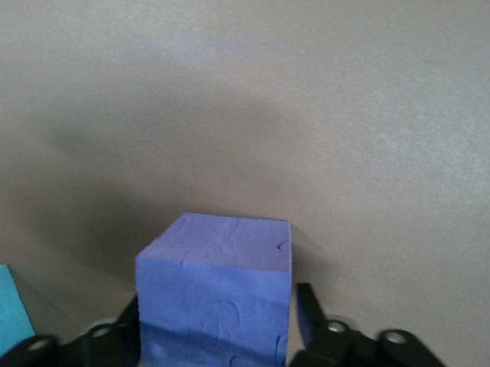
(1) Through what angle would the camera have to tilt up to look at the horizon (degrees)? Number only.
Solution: 76
